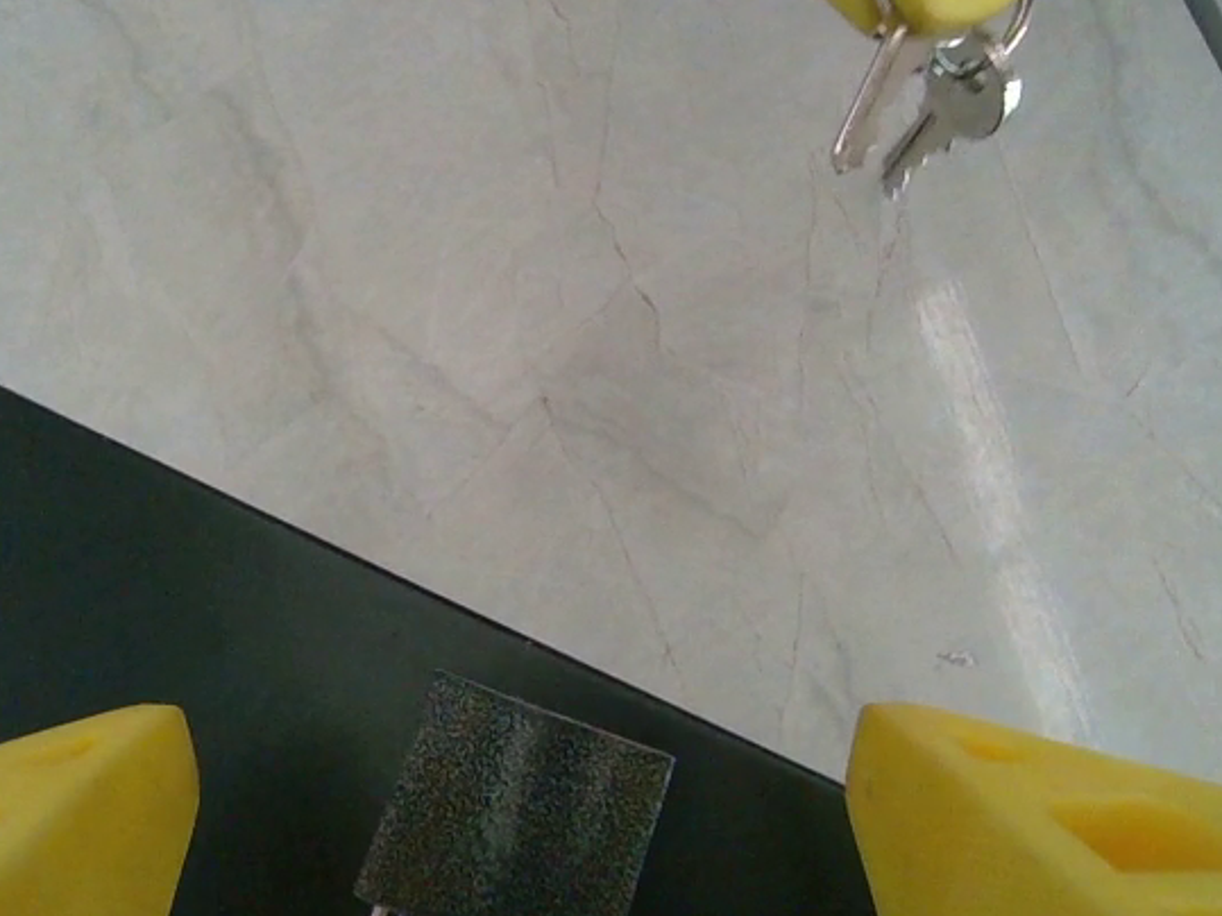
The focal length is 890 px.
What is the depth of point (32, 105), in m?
0.386
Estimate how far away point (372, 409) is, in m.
0.325
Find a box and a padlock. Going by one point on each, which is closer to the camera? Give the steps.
Box: at (75, 597), depth ≈ 12.9 cm
Padlock: at (518, 824), depth ≈ 10.2 cm
Depths: 10.2 < 12.9
Closer to the camera: padlock
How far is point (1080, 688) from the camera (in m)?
0.275
